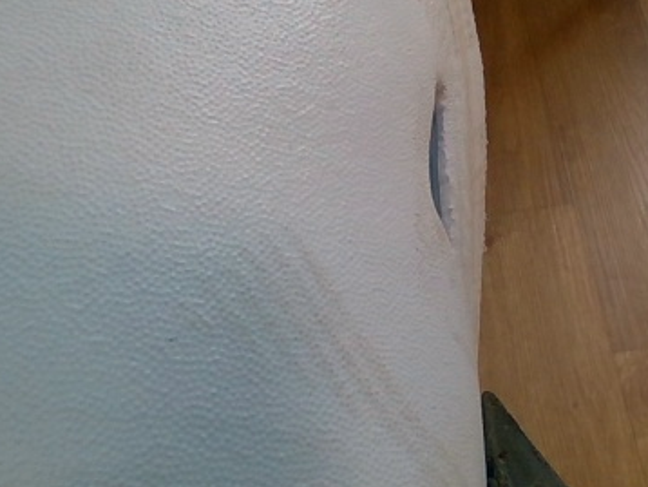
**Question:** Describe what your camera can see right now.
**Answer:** A pale, pebbly-textured surface fills most of the view, with faint brownish smudges and a narrow slit near its right edge. Brown wood-look flooring shows along the right side. A dark, pointed shape, possibly part of my gripper, pokes in at the bottom right.

**Question:** From this vantage point, how far off is the point @ (127, 176)? Round it. Answer in a sentence.
**Answer:** The estimated depth of the point @ (127, 176) from the camera is 6 centimetres.

**Question:** Looking at this photo, what's the depth of the spot at pixel (315, 149)? Round it. Answer in a sentence.
**Answer:** Seen from the camera, the spot at pixel (315, 149) lies at a depth of 7 centimetres.

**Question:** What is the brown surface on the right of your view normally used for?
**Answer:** It looks like a wood-style floor, which is normally used for walking on and standing furniture on.

**Question:** How far away from the viewer does the spot at pixel (534, 13) sit? Round it. Answer in a sentence.
**Answer:** As far as I can tell, the spot at pixel (534, 13) is 69 centimetres from the camera.

**Question:** Of the spot at pixel (587, 171) and the spot at pixel (411, 274), which lies nearer to the camera? Answer in a sentence.
**Answer:** Of the spot at pixel (587, 171) and the spot at pixel (411, 274), the lower depth value goes to the spot at pixel (411, 274).

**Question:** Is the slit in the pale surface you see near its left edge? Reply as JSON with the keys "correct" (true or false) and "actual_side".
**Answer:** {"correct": false, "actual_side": "right"}

